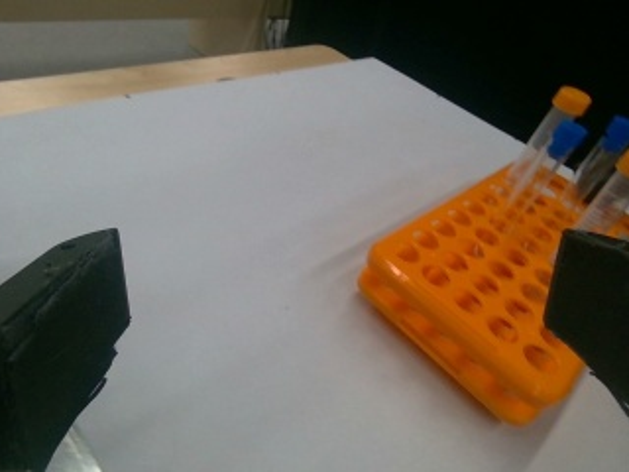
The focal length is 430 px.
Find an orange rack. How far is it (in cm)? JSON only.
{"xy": [455, 280], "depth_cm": 25.0}
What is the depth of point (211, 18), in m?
1.730
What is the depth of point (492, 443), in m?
0.232
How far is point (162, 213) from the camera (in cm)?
31.1
